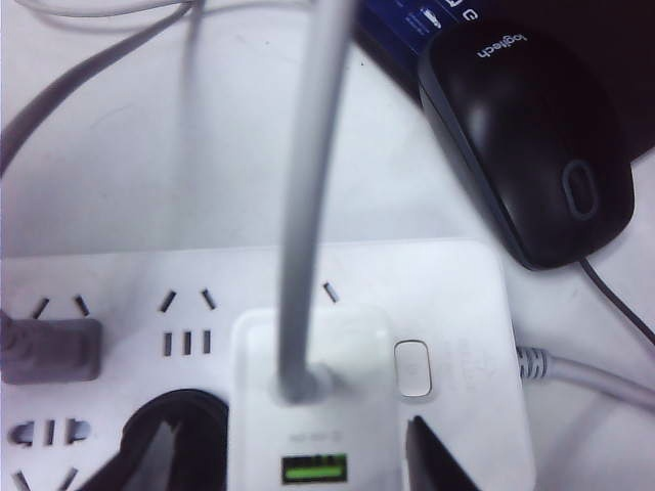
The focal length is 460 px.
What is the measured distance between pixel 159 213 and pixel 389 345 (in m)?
0.141

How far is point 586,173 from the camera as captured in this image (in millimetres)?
173

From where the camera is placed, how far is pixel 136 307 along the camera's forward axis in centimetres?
16.0

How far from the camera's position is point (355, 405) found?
0.090m

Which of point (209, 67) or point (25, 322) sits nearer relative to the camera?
point (25, 322)

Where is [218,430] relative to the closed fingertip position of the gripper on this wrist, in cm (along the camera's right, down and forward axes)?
(-2.5, 1.8, 4.4)

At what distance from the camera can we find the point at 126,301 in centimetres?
16.0

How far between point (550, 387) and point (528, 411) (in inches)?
0.53

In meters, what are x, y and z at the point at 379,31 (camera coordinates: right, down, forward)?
(0.022, -0.101, 0.221)

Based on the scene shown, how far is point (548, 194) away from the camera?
0.564 feet

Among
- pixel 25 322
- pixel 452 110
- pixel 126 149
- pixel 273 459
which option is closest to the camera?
pixel 273 459

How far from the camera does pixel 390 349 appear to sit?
94mm

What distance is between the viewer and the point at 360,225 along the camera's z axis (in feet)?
0.669

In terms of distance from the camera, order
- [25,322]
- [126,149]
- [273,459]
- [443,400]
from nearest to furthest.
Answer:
[273,459] → [25,322] → [443,400] → [126,149]

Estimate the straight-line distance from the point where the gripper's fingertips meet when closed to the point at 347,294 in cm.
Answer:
7.2

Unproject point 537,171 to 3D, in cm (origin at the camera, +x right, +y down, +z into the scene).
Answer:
(7.5, -2.7, 17.1)

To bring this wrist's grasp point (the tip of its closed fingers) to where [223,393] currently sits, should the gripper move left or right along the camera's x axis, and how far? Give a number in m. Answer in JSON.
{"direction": "left", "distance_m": 0.027}

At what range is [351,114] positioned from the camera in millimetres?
219

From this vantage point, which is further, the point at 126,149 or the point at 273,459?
the point at 126,149

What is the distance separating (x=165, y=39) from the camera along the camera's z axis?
224 mm

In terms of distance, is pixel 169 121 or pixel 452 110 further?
pixel 169 121

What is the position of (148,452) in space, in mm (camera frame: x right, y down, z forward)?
(-32, 37, 82)

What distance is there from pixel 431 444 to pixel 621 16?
0.787 ft

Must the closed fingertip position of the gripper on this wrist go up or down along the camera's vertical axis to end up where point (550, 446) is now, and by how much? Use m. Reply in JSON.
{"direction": "down", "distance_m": 0.041}

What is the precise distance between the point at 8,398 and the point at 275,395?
0.373 feet
